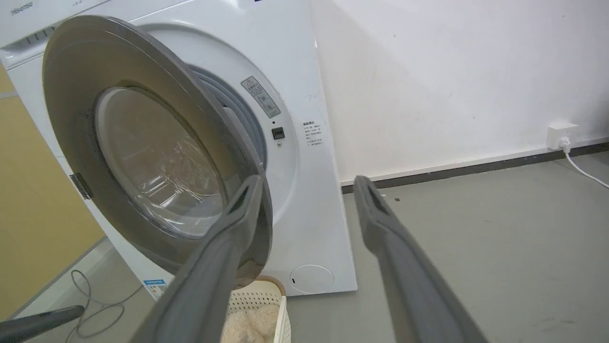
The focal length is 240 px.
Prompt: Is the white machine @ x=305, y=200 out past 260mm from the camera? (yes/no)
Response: yes

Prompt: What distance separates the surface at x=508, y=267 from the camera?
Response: Looks like 605mm.

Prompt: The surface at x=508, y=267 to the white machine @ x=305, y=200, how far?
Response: Estimated: 594mm.

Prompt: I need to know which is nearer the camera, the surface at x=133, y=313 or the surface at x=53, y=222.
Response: The surface at x=133, y=313, it seems.

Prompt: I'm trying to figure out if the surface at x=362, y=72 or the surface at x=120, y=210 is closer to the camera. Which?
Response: The surface at x=120, y=210 is in front.

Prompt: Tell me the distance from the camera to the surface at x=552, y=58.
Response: Its depth is about 790mm.

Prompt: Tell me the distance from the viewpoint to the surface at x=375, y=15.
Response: Somewhere near 775mm.

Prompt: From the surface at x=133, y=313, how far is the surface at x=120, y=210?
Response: Best guess: 475mm.

